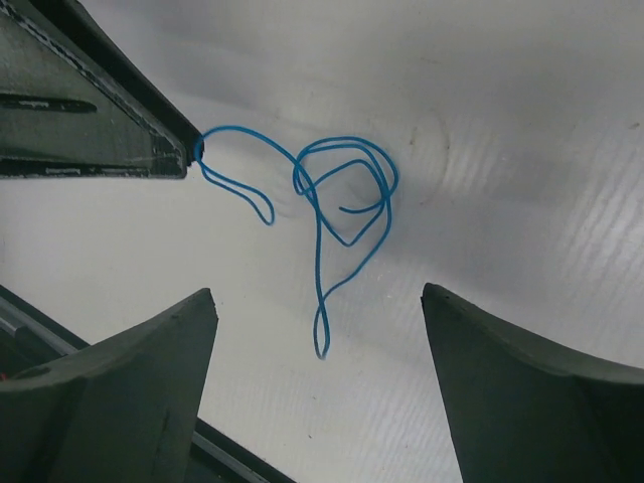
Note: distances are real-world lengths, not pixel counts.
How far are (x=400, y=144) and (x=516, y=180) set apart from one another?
2.17 inches

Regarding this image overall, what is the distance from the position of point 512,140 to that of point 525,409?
13.0 centimetres

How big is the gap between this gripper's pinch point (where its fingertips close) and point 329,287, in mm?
74

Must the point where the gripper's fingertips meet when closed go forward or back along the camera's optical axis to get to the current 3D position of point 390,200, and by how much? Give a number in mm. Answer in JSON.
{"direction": "forward", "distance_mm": 49}

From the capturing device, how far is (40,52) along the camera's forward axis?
0.124m

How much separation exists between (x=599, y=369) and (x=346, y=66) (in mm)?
171

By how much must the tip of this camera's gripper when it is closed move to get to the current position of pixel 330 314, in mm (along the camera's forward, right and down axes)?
(77, 6, 21)

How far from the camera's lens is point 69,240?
322 mm

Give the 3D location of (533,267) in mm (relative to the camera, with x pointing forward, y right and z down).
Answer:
(176, 95, 9)

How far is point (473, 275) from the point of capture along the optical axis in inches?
7.39

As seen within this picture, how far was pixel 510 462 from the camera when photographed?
82mm

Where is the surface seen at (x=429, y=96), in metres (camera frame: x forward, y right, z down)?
(0.181, 0.049, -0.070)

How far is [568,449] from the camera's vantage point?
0.064 m

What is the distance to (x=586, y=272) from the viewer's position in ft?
0.548

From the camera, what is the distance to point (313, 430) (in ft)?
0.817

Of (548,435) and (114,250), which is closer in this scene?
(548,435)

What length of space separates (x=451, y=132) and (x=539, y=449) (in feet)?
0.467

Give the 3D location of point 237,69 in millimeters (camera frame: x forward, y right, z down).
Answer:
(222, -48, -100)

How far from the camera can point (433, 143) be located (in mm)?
184

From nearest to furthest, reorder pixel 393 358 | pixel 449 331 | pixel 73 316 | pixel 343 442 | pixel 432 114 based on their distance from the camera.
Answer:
pixel 449 331 → pixel 432 114 → pixel 393 358 → pixel 343 442 → pixel 73 316

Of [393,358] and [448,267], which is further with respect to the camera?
[393,358]

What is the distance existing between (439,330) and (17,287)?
0.413 m

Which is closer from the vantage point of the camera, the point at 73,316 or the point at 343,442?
the point at 343,442

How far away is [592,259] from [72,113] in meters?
0.209

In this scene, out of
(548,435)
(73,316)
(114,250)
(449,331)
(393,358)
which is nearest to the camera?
(548,435)

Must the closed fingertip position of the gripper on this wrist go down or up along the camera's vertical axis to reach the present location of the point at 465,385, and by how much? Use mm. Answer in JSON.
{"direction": "down", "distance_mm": 21}

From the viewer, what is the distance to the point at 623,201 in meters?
0.157
